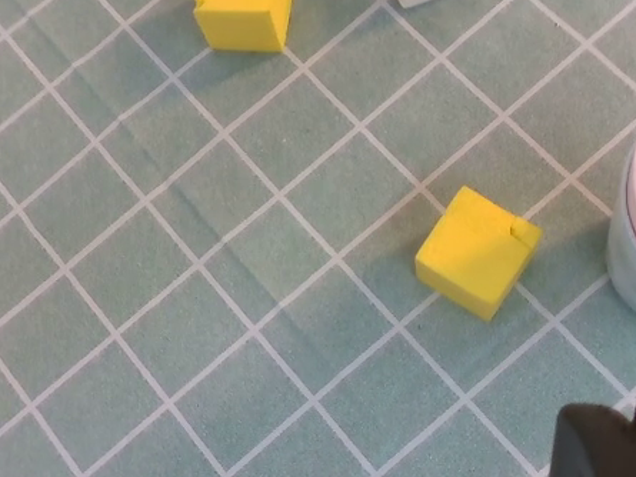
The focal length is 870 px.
Prompt: Is pixel (452, 420) nearer to the camera than pixel (599, 449), or the other way round?
Response: pixel (599, 449)

Prompt: Next, the distance between pixel (227, 119) and pixel (599, 449). Use inches.
Response: 12.7

Prompt: Please report the distance between the lens and pixel (227, 119). Use inches.
Response: 15.8

Prompt: Estimate, in the real 3D scene, the distance from pixel (299, 353) to pixel (589, 210). Use inches.
Response: 5.3

Prompt: More than 10in between the camera and pixel (239, 413)? Yes or no?
Response: yes

Prompt: How far apart are pixel (452, 420) and pixel (272, 387) in real space, point to point in inches?
Response: 3.0

